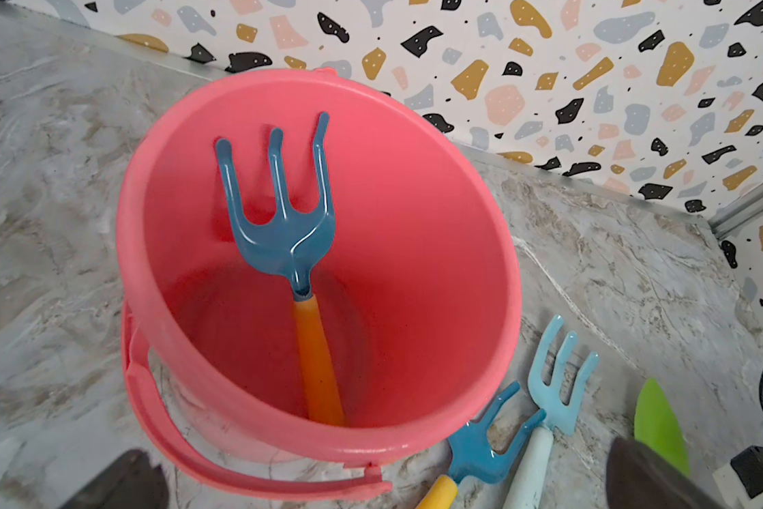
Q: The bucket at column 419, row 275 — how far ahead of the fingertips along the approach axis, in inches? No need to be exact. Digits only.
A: 9
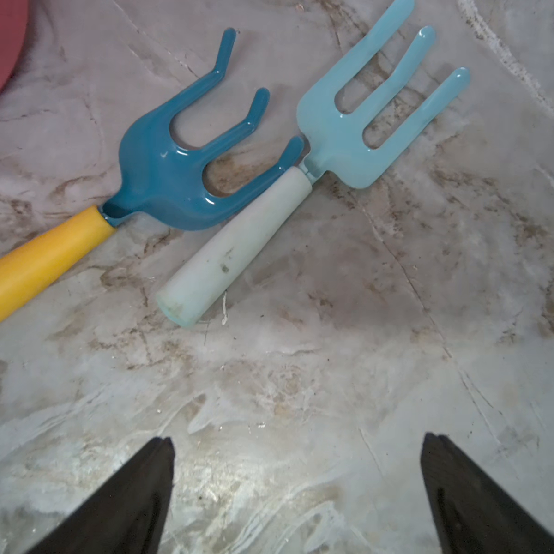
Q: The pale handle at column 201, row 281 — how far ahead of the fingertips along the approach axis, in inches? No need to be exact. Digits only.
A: 3
